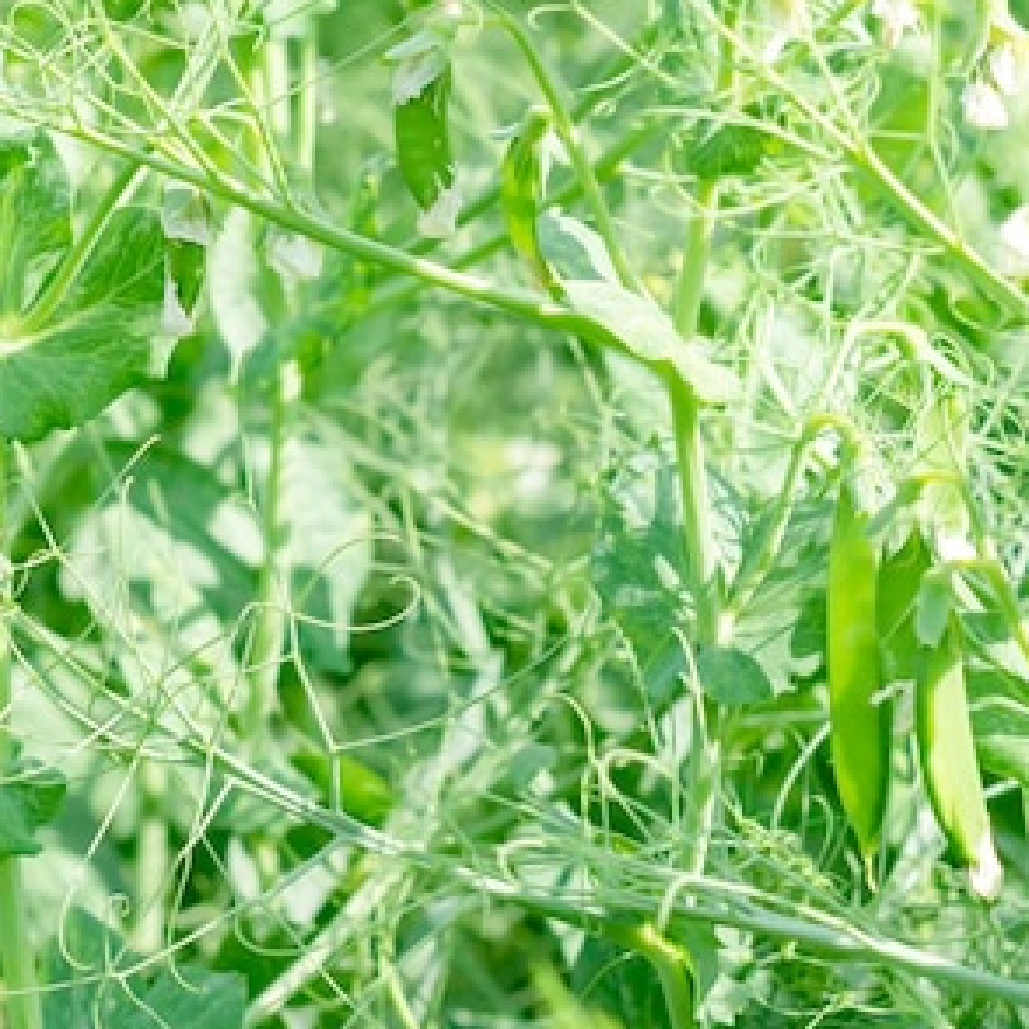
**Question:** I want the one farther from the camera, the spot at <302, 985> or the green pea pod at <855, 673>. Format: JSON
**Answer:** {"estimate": "spot at <302, 985>"}

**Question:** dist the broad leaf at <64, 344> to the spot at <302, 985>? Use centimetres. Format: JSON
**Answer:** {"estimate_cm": 15.0}

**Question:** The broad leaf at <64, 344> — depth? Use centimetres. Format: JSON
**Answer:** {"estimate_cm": 84.1}

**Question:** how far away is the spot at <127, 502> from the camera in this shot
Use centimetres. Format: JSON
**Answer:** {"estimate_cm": 102.1}

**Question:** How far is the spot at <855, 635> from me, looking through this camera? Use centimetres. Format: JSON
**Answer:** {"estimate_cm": 76.7}

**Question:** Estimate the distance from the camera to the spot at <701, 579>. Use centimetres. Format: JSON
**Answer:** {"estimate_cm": 83.0}

